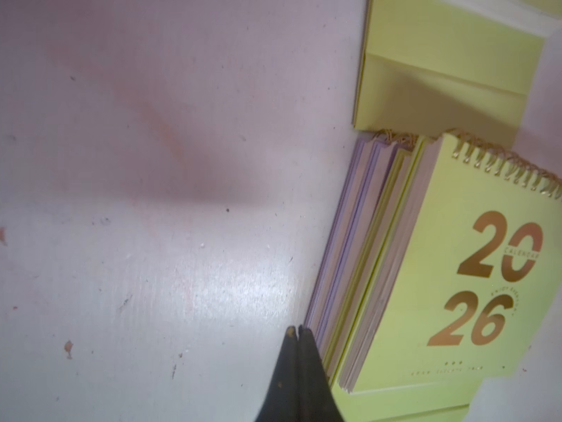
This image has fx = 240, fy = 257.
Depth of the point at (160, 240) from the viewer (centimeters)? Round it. around 13 cm
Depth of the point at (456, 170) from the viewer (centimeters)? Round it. around 11 cm
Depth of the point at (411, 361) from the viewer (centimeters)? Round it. around 14 cm
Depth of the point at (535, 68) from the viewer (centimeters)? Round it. around 17 cm
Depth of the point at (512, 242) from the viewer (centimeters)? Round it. around 13 cm
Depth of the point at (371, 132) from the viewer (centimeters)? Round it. around 15 cm
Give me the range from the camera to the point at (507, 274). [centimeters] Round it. around 14 cm
